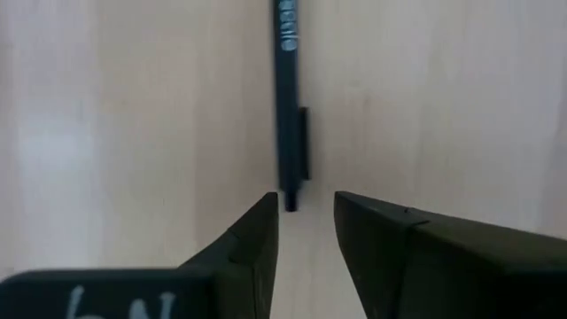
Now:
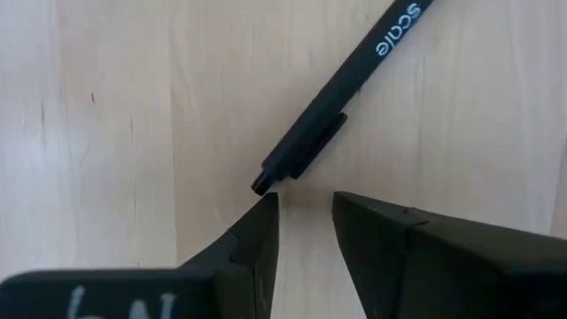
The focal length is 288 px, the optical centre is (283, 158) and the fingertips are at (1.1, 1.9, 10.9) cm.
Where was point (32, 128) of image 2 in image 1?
[60, 128]
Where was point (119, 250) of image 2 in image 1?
[139, 249]
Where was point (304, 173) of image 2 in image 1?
[314, 172]
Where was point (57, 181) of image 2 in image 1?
[81, 179]
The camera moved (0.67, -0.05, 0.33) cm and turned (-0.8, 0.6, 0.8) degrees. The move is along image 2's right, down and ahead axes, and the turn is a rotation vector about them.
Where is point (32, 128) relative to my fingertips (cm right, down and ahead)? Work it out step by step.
Same point in image 1: (60, 128)
Lens distortion: small
Corrected for the turn = (60, 128) rotated by (0.8, -0.6, -0.8) degrees = (54, 127)
Parallax in x = 54 - 32 = 22 px
Pixels from centre = 54 - 283 = -229 px
Depth = (focal length * move right - pixels from centre * move ahead) / parallax = (288 * 0.67 - (-229) * 0.33) / 22 = (192.96 - (-75.57)) / 22 = 268.53 / 22 = 12.2 cm
Right of the camera ~ -10.8 cm
Down from the camera ~ -1.2 cm
Offset = (right, down, depth) - fingertips = (-10.8, -1.2, 12.2) - (1.1, 1.9, 10.9) = (-11.9, -3.1, 1.3) cm
Between the fingers? no
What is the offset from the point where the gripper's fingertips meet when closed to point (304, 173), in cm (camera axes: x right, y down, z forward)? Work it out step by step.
Same point in image 1: (314, 172)
Lens distortion: small
Corrected for the turn = (314, 172) rotated by (0.8, -0.6, -0.8) degrees = (311, 168)
Parallax in x = 311 - 304 = 7 px, too small to triangulate
Depth by eye ~ 10.8 cm
Right of the camera = (x - centre x) * depth / focal length = (304 - 283) * 10.8 / 288 = 0.8 cm
Down from the camera = (y - centre y) * depth / focal length = (173 - 158) * 10.8 / 288 = 0.6 cm
Offset = (right, down, depth) - fingertips = (0.8, 0.6, 10.8) - (1.1, 1.9, 10.9) = (-0.3, -1.3, -0.1) cm
Between the fingers? maybe
